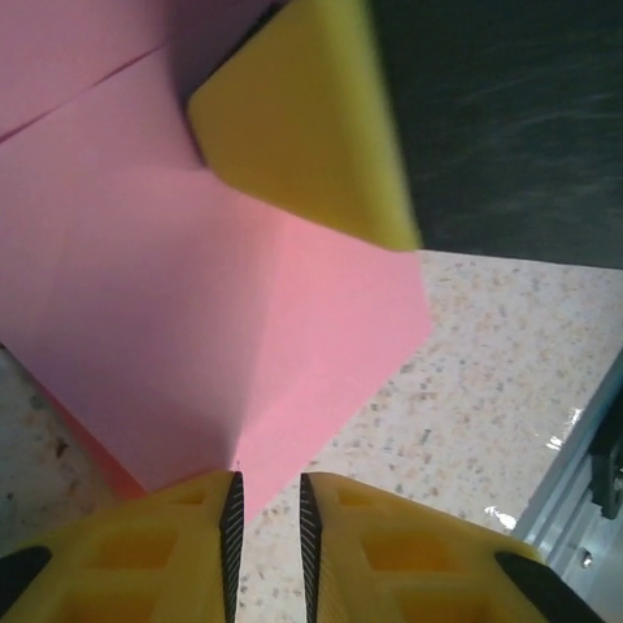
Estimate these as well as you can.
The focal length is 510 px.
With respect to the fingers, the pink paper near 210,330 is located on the left.
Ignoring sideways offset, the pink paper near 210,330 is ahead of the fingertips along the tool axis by 17mm.
